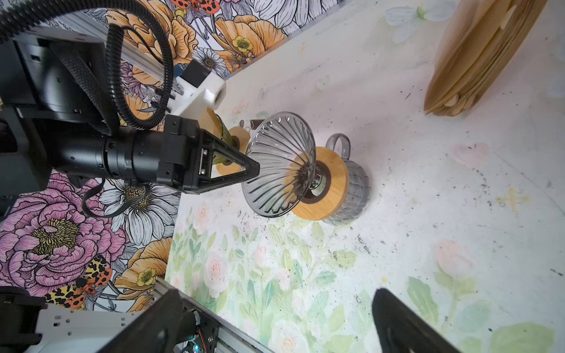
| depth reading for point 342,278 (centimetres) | 33 |
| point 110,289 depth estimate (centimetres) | 65 |
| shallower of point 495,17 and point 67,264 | point 495,17 |
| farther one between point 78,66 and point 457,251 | point 457,251 |
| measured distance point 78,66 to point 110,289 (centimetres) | 75 |
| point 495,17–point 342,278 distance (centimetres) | 36 |
